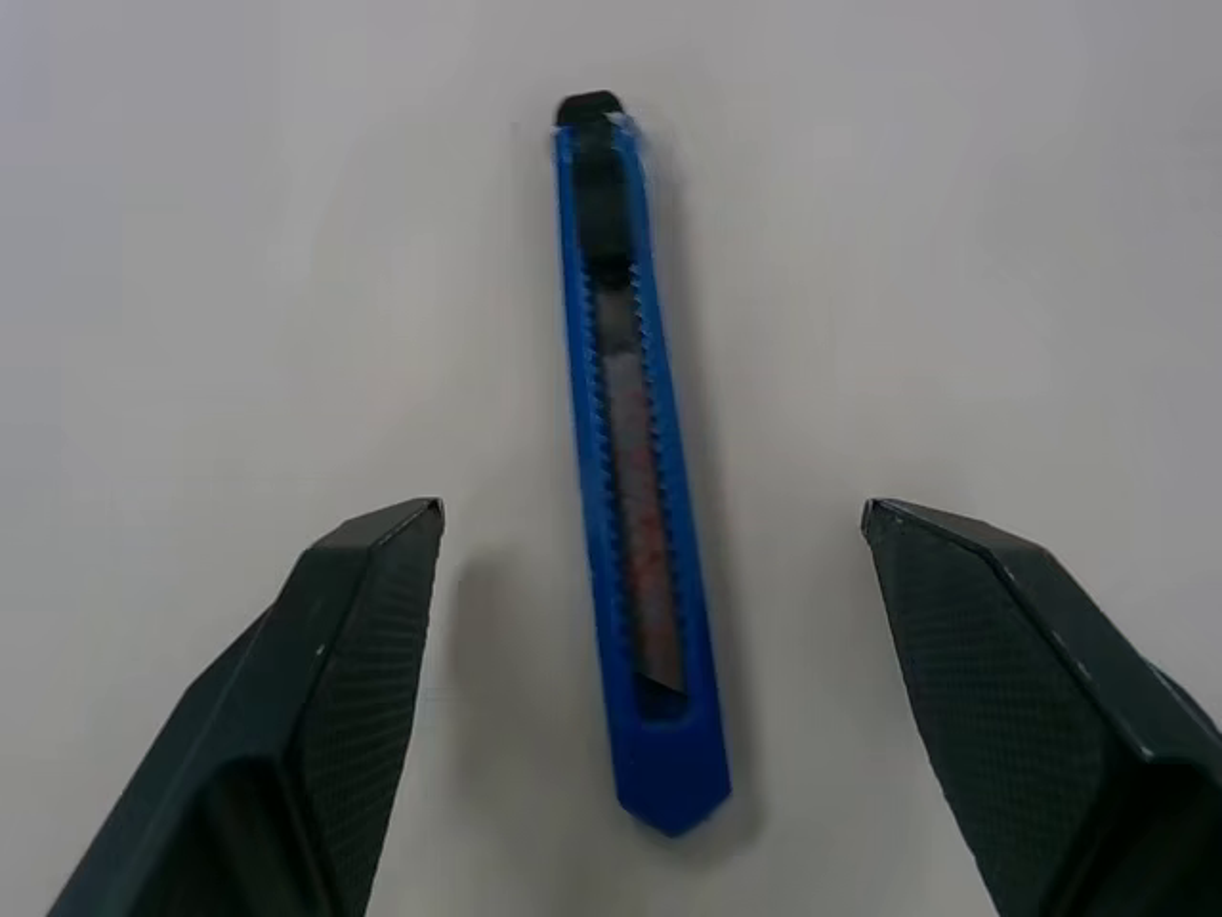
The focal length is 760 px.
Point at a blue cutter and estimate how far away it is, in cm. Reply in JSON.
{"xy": [655, 654], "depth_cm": 10.0}
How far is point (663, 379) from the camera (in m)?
0.12
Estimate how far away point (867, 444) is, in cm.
10.8
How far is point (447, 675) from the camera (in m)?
0.10
